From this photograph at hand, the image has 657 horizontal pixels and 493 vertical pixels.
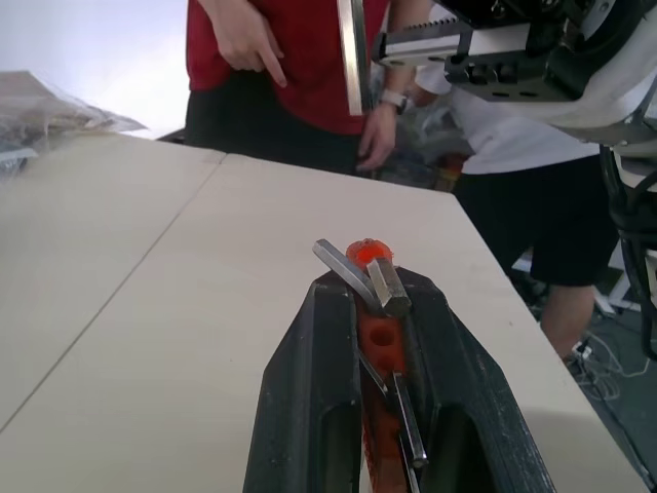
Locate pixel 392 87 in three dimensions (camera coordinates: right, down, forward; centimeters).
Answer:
(11.8, -30.1, 75.4)

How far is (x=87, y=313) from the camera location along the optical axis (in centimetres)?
30.0

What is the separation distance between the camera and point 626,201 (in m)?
0.24

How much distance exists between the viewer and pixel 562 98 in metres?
0.13

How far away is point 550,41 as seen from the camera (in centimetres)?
11.6

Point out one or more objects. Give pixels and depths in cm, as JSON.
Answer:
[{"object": "holder", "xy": [376, 340], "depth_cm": 7.8}]

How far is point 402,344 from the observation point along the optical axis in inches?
2.95

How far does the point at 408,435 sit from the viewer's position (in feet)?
0.21

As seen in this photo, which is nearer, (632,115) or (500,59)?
(500,59)

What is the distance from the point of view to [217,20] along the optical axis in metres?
0.56

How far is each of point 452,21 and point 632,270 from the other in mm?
217

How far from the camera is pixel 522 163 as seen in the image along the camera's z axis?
0.81 metres

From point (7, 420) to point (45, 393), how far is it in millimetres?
21

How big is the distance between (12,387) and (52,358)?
27mm

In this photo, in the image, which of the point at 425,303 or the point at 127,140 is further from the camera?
the point at 127,140

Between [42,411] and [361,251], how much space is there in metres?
0.24

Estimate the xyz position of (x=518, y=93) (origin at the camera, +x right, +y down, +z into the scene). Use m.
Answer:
(0.063, -0.052, 0.134)

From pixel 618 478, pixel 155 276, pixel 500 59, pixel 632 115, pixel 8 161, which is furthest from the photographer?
pixel 8 161
